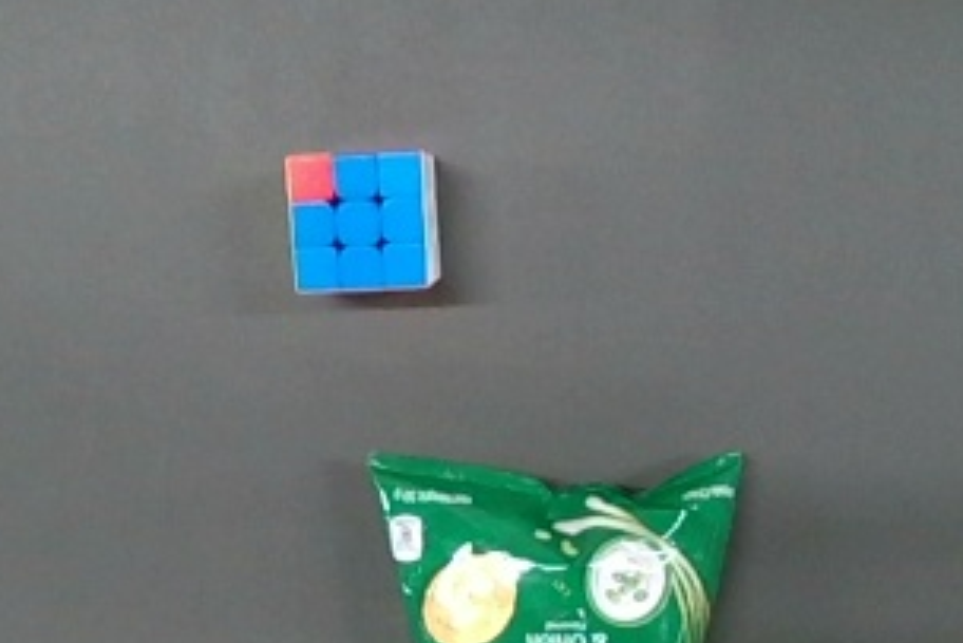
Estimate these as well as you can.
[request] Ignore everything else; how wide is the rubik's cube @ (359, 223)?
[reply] ~5.9 cm.
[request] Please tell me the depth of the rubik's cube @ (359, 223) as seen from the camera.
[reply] ~49.9 cm.
